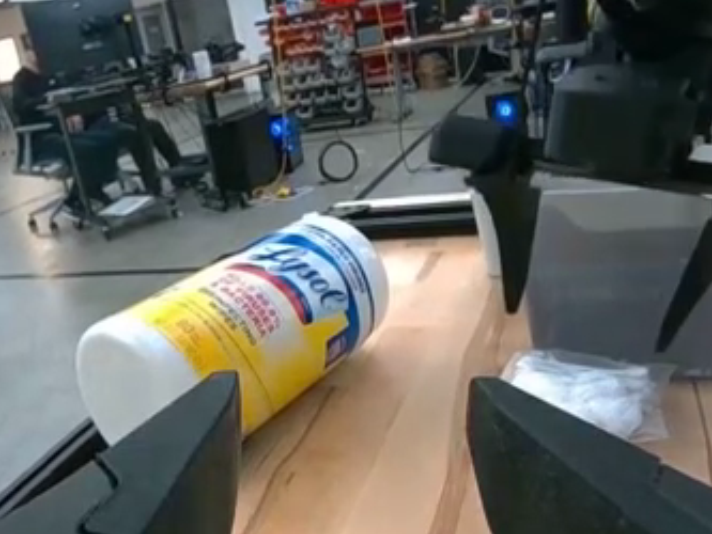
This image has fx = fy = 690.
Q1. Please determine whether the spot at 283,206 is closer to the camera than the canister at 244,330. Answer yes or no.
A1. no

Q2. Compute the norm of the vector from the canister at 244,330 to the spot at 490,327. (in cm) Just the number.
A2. 22.3

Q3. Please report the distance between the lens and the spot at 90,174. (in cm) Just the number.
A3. 419.8

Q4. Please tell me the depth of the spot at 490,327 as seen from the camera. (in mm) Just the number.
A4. 560

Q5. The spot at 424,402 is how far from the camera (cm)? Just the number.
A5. 47.5

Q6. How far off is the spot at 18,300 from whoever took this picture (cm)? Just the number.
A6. 335.6

